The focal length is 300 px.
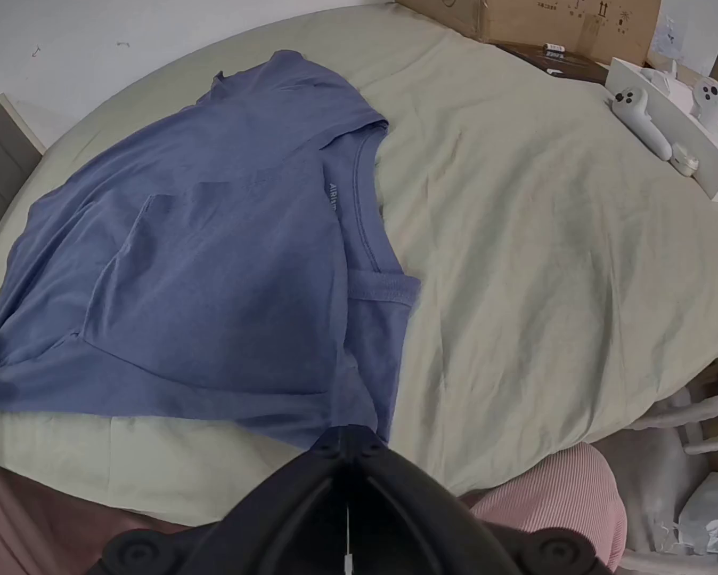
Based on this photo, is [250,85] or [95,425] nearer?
[95,425]

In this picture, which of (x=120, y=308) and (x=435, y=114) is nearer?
(x=120, y=308)

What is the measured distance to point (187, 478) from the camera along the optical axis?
13.7cm

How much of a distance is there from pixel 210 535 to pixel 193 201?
0.836 feet

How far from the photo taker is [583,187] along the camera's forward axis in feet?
0.701

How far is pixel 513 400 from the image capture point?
0.469ft

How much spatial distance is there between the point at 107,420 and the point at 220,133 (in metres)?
0.326

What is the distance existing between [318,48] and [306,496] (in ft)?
2.063

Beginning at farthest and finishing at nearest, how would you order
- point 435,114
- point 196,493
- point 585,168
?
point 435,114 > point 585,168 > point 196,493

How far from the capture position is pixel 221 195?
234 millimetres

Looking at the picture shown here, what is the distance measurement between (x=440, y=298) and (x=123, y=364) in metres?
0.210

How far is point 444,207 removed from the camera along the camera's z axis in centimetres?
21.1

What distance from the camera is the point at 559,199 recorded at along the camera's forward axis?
207mm

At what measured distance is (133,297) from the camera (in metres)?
0.178

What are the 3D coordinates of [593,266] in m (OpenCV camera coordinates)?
(0.167, -0.017, 0.175)

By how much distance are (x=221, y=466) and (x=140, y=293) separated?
134 mm

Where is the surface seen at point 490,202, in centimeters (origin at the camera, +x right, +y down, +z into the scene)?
(9.9, -6.4, 20.9)

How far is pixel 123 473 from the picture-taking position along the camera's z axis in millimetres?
138

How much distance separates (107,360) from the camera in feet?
0.517

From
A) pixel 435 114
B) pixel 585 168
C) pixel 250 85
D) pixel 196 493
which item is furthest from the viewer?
pixel 250 85

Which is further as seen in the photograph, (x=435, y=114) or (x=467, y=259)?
(x=435, y=114)

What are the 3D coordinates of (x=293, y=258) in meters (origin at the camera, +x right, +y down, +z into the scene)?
(-0.041, -0.018, 0.187)

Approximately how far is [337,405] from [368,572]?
8.1cm
